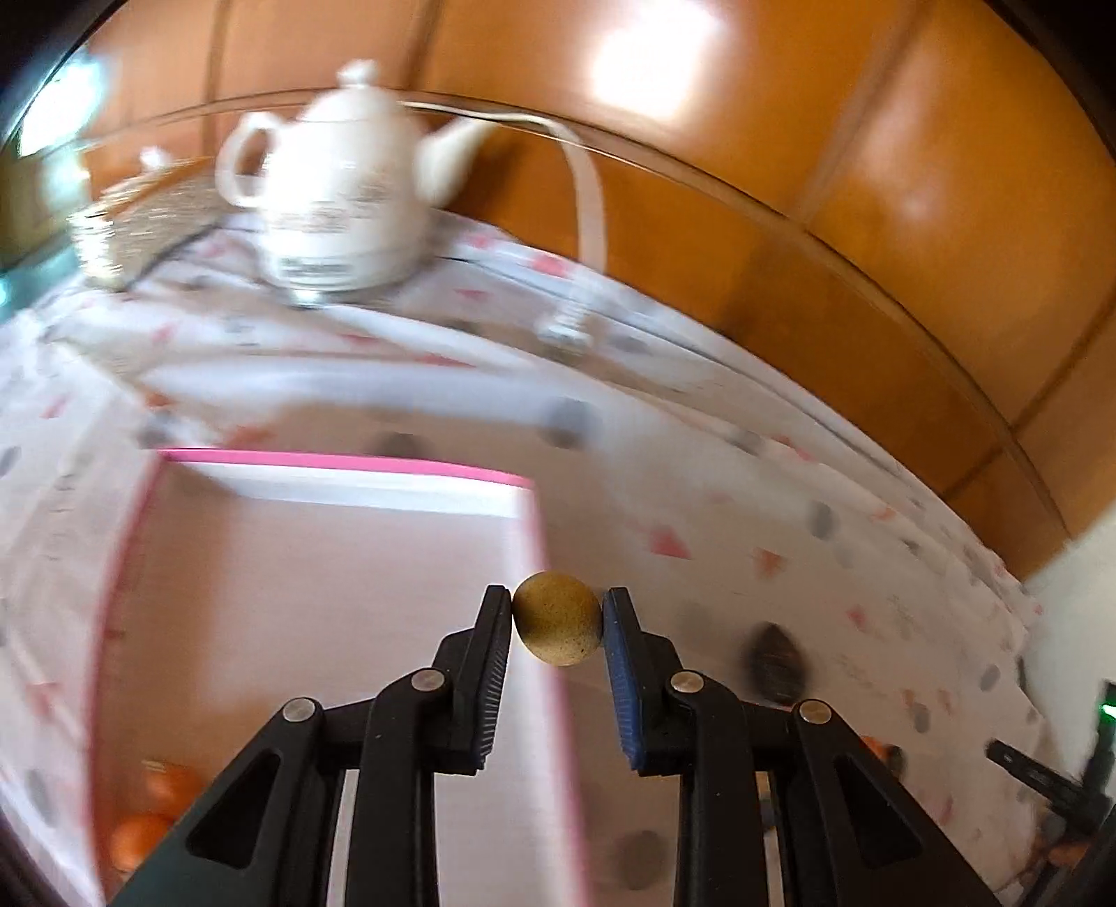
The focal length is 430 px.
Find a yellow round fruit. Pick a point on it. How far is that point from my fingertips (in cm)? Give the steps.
Where the fingertips would meet: pixel (554, 598), depth ≈ 13.1 cm
Yellow round fruit: pixel (556, 612), depth ≈ 10.9 cm
Ahead = object depth − fingertip depth = 10.9 − 13.1 = -2.2 cm
Right of the fingertips ≈ 0.1 cm
Down from the fingertips ≈ -0.2 cm
Distance = √(ahead² + right² + down²) = √((-2.2)² + 0.1² + (-0.2)²) = 2.2 cm
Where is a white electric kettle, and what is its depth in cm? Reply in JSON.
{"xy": [350, 181], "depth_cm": 21.0}
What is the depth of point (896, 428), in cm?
36.3
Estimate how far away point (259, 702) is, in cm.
12.5
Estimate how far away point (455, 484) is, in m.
0.187
